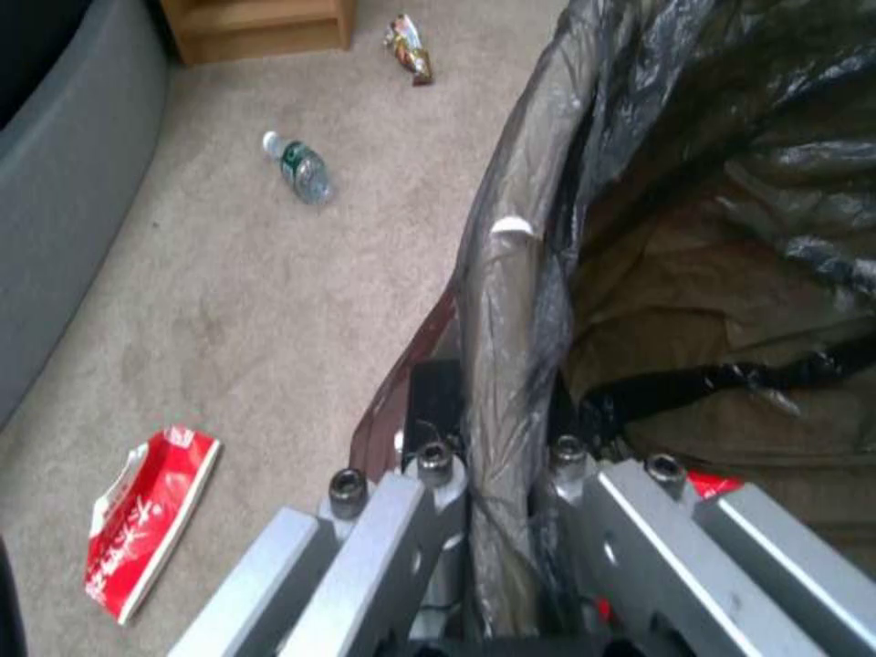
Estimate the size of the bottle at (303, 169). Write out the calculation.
Real span ~ 14.3 cm
Edges: (278, 135), (326, 200)
Apparent span = sqrt((326 - 278)**2 + (200 - 135)**2) = 81 px
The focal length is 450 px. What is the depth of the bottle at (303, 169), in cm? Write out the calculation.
Distance from the camera = focal length * real span / apparent span = 450 * 14.3 / 81 = 79.4 cm
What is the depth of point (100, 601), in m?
0.456
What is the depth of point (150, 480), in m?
0.506
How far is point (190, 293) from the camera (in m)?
0.678
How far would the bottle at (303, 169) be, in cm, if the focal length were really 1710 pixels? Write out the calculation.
Distance from the camera = focal length * real span / apparent span = 1710 * 14.3 / 81 = 301.9 cm
